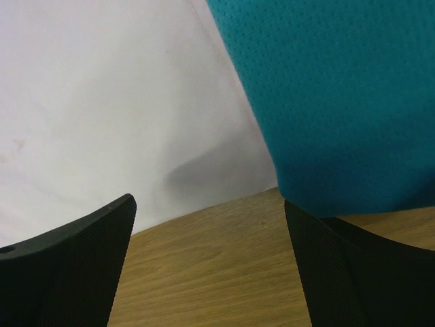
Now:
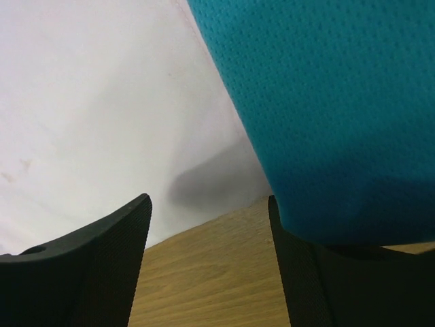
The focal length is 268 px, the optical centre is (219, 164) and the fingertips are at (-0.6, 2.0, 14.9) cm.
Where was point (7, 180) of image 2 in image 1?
[1, 161]
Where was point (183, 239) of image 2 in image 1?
[178, 220]
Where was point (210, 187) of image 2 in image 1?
[208, 173]
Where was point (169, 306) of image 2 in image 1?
[163, 288]
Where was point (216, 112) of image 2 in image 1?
[219, 98]
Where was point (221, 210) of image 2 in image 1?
[219, 197]
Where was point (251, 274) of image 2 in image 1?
[244, 255]
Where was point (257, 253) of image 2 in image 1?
[251, 233]
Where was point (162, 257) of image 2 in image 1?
[157, 239]
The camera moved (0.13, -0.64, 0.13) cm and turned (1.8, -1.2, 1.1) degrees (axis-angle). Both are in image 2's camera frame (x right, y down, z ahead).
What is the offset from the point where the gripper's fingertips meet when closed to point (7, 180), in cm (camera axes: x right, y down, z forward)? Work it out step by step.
Same point in image 1: (1, 161)
Lens distortion: small
Without the rotation = (1, 161) rotated by (-1.8, 1.2, -1.1) degrees = (10, 173)
Parallax in y = 173 - 180 = -7 px, too small to triangulate
Depth by eye ≈ 24.7 cm
Right of the camera ≈ -19.8 cm
Down from the camera ≈ 1.5 cm
Offset = (right, down, depth) - fingertips = (-19.8, 1.5, 24.7) - (-0.6, 2.0, 14.9) = (-19.2, -0.5, 9.8) cm
Is that point where the fingertips would close? no
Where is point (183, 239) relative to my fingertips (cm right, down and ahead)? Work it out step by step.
Same point in image 1: (178, 220)
Lens distortion: small
Without the rotation = (178, 220) rotated by (-1.8, 1.2, -1.1) degrees = (185, 229)
Parallax in y = 229 - 239 = -10 px
Pixels from centre = 229 - 164 = 65 px
Depth = (focal length · move down - pixels from centre · move ahead) / parallax = (268 · (-0.64) - 65 · 0.13) / (-10) = (-171.52 - 8.45) / (-10) = -179.97 / (-10) = 18.0 cm
Right of the camera = (x - centre x) · depth / focal length = (183 - 219) · 18.0 / 268 = -2.4 cm
Down from the camera = (y - centre y) · depth / focal length = (239 - 164) · 18.0 / 268 = 5.0 cm
Offset = (right, down, depth) - fingertips = (-2.4, 5.0, 18.0) - (-0.6, 2.0, 14.9) = (-1.8, 3.0, 3.1) cm
Is that point where the fingertips would close? no
